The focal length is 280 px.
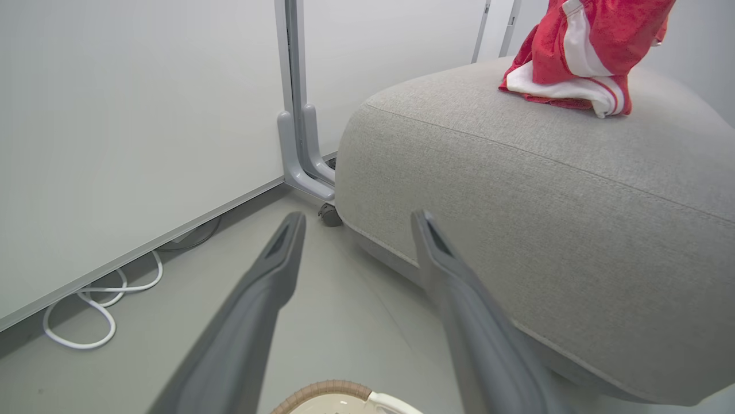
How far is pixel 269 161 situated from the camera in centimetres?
67.4

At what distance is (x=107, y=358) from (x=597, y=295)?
26.77 inches

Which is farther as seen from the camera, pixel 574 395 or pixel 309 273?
pixel 309 273

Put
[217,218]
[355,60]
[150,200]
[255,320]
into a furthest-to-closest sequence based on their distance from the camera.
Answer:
[355,60], [217,218], [150,200], [255,320]

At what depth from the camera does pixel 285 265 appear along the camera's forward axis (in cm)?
8.1

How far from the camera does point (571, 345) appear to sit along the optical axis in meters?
0.325

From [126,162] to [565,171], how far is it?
0.612 metres

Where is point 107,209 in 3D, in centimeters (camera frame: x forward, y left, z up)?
(43.7, 42.3, -1.7)

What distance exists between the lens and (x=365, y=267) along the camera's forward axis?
1.964 feet

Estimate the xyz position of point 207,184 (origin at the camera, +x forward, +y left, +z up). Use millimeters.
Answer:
(567, 328, 28)

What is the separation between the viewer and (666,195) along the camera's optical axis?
243 millimetres

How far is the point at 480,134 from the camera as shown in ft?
1.097

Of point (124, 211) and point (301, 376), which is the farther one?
point (124, 211)

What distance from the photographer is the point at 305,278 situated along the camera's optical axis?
22.17 inches

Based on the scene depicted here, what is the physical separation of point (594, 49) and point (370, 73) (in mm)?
621

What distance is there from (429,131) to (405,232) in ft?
0.512

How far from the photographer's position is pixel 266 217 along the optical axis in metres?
0.713
